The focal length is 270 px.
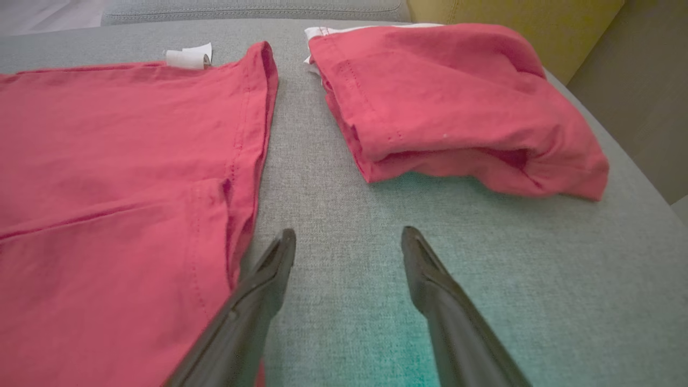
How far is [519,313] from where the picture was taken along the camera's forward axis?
0.119 metres

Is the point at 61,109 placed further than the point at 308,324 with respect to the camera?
Yes

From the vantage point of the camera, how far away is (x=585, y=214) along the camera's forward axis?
15.2 centimetres

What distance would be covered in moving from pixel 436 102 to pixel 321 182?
74 millimetres

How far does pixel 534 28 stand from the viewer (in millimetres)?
407

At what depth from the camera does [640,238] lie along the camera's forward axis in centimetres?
14.8

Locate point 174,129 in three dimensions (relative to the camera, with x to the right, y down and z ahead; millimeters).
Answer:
(-104, -52, 160)

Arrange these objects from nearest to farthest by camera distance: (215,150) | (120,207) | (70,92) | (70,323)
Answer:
1. (70,323)
2. (120,207)
3. (215,150)
4. (70,92)

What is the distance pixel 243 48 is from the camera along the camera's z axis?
0.751 feet

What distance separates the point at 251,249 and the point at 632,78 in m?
0.629

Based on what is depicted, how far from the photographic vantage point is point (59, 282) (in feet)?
0.346

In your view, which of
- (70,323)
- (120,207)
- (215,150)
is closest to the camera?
(70,323)

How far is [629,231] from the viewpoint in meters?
0.150

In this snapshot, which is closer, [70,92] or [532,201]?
[532,201]

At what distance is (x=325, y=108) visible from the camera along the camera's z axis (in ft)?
0.600

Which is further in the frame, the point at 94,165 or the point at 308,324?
the point at 94,165

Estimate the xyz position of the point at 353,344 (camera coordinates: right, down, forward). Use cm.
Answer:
(0.4, 5.3, 10.8)

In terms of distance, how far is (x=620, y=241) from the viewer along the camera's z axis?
14.6 centimetres

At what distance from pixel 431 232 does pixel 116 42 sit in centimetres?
31.9

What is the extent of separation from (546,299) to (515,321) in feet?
0.072

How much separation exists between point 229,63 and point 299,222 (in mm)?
148

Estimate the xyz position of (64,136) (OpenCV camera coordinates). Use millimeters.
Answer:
(-169, -47, 152)

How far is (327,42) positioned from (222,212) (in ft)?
0.473
